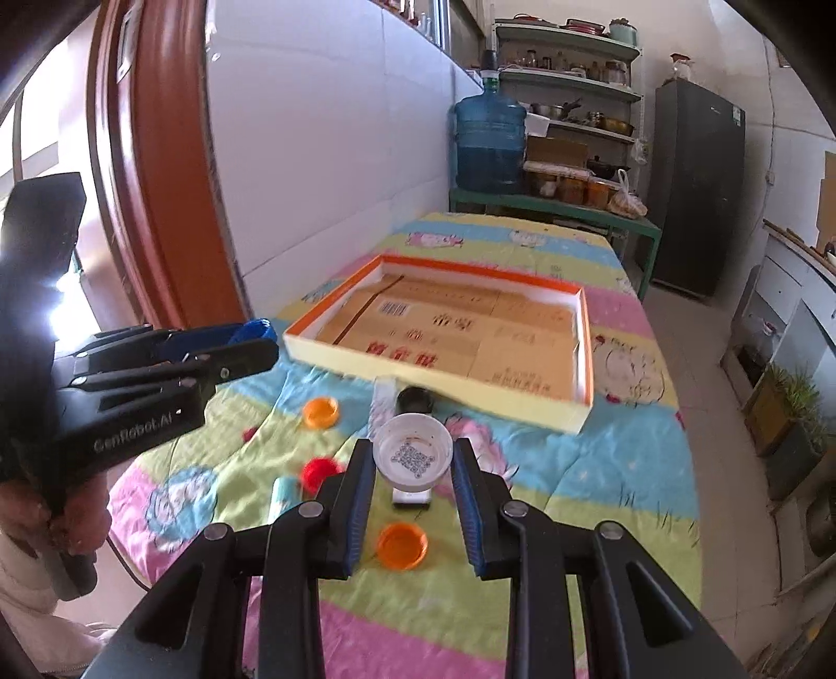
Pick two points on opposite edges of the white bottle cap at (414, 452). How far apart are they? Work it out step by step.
True size: about 3.1 cm
Edge pixels: (388, 421), (438, 480)
Size in the image = sqrt((438 - 388)^2 + (480 - 421)^2) = 77 px
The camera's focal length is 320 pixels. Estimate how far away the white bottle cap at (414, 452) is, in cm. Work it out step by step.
Distance = focal length * true size / size in the image = 320 * 3.1 / 77 = 12.9 cm
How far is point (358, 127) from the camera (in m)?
0.465
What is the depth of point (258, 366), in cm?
15.7
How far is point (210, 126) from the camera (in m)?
0.217
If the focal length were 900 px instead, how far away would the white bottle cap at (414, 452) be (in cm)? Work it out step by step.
Distance = focal length * true size / size in the image = 900 * 3.1 / 77 = 36.2 cm
